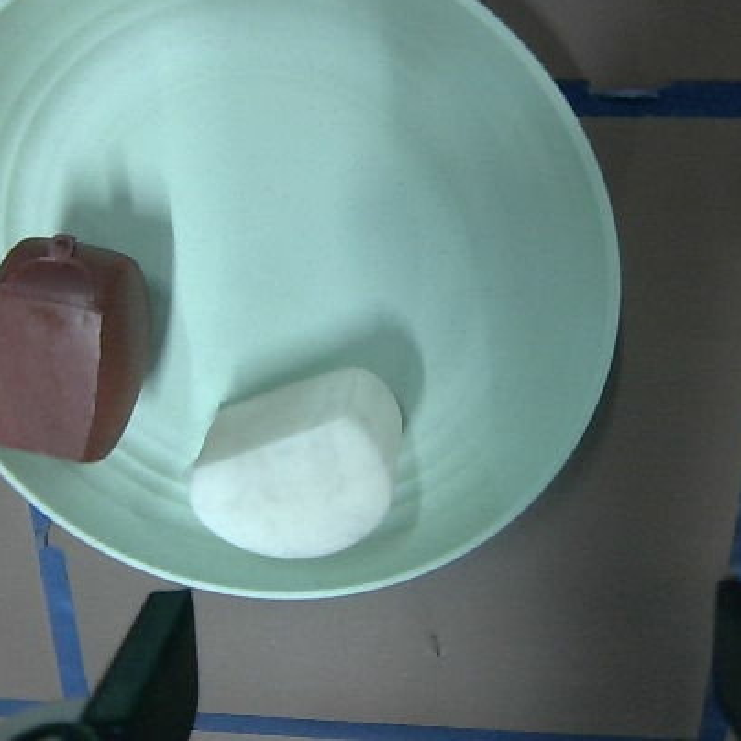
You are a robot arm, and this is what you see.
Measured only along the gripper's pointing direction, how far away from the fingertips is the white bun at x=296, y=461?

About 73 millimeters.

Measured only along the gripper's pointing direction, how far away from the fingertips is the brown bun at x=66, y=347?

About 66 millimeters.

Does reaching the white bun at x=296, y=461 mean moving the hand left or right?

Going by the photo, left.

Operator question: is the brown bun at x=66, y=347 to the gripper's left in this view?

Yes.

